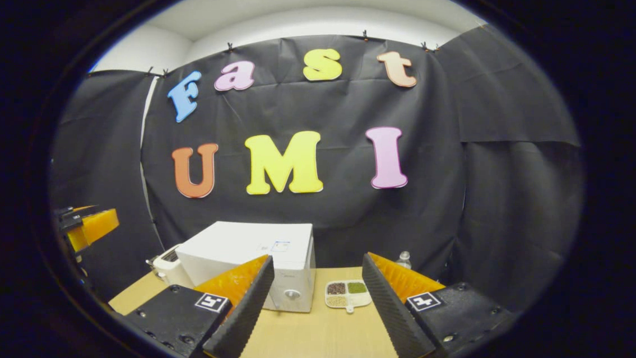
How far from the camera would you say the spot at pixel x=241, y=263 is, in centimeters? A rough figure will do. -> 38 cm.
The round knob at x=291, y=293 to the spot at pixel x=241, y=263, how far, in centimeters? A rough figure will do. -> 16 cm.
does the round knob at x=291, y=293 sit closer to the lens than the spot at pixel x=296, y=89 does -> Yep.
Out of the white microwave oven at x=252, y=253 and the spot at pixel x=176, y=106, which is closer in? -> The white microwave oven at x=252, y=253.
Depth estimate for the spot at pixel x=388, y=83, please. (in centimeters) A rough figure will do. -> 72 cm.
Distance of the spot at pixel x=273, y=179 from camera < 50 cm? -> Nope.
